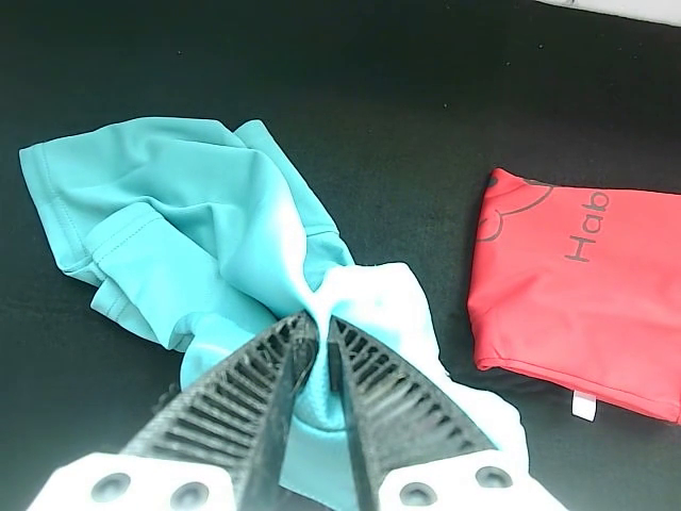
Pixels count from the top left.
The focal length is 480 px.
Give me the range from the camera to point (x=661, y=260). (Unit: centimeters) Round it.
30 cm.
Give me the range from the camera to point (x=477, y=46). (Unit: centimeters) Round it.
37 cm.
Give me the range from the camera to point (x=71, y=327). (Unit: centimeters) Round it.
32 cm.
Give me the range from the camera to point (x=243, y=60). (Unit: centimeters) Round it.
37 cm.
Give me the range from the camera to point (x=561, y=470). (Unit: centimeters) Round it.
31 cm.
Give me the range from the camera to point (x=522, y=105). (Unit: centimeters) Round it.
36 cm.
